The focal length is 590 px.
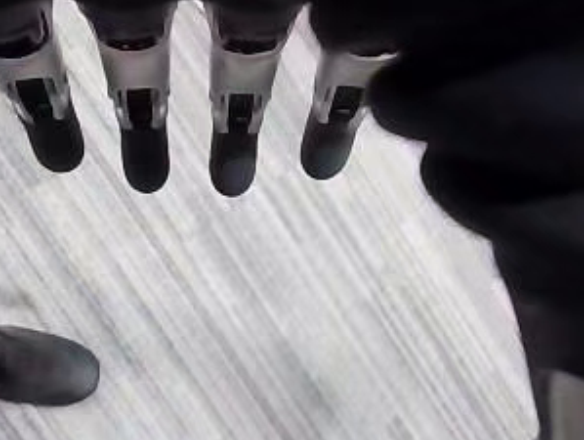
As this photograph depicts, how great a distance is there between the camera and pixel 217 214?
2.103 feet

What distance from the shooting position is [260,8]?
0.103 meters

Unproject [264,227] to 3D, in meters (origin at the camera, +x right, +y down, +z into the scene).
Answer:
(-0.031, 0.009, 0.662)

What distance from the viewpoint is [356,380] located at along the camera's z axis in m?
0.659

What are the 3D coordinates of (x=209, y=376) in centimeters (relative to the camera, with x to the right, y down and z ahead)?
(-8.2, 15.8, 58.4)

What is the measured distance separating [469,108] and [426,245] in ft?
2.309

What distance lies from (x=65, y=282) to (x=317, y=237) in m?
0.285

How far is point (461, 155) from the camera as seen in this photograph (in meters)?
0.072

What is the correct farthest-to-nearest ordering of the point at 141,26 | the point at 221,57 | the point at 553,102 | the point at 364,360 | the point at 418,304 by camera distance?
1. the point at 418,304
2. the point at 364,360
3. the point at 221,57
4. the point at 141,26
5. the point at 553,102

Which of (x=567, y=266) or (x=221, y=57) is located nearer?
(x=567, y=266)

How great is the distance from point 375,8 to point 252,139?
112 mm

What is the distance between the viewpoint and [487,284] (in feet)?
2.559

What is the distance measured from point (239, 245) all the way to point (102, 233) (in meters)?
0.147

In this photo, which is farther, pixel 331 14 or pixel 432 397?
pixel 432 397

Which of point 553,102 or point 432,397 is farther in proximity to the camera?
point 432,397

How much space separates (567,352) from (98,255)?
0.541 m

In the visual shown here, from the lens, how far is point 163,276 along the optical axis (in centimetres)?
59.4

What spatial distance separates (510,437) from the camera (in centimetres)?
73.3

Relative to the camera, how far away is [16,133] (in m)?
0.568

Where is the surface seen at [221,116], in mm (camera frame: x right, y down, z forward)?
(-20, -28, 169)

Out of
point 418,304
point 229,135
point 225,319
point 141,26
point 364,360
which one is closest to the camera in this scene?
point 141,26

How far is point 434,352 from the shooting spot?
717 mm

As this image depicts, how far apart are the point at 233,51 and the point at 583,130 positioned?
9.3cm
